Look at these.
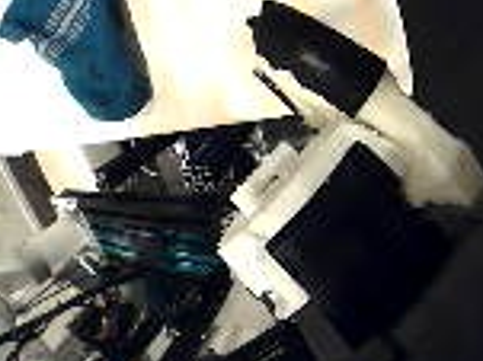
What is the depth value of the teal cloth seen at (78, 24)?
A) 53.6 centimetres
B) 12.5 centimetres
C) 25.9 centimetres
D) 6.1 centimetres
C
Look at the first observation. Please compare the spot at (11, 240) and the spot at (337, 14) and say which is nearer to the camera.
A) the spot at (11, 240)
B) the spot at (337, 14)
B
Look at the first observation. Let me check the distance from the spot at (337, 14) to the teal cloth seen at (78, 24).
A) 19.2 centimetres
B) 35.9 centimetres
B
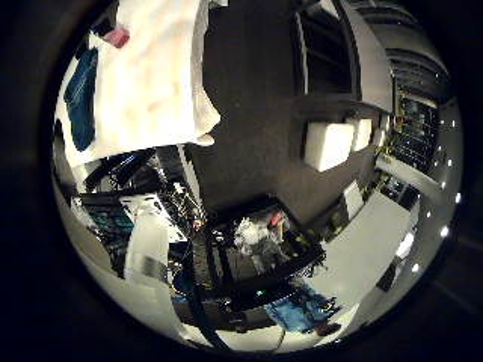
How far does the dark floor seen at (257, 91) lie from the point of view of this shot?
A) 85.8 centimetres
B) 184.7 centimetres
A
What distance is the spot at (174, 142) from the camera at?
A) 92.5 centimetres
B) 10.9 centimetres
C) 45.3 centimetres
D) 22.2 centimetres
D
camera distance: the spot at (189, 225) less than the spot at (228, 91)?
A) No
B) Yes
B
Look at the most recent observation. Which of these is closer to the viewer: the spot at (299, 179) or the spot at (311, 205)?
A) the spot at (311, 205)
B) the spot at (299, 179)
B
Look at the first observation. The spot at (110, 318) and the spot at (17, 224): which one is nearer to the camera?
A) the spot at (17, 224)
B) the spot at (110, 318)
B
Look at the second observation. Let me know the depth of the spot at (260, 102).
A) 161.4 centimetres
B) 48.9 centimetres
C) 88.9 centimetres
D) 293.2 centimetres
C
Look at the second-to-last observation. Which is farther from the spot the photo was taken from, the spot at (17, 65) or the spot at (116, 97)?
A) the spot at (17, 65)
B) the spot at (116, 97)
A
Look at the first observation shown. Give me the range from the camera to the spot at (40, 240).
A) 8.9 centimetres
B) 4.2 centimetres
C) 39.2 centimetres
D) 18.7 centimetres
C
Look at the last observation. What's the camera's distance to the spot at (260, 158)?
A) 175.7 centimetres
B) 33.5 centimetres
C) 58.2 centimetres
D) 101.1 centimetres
D
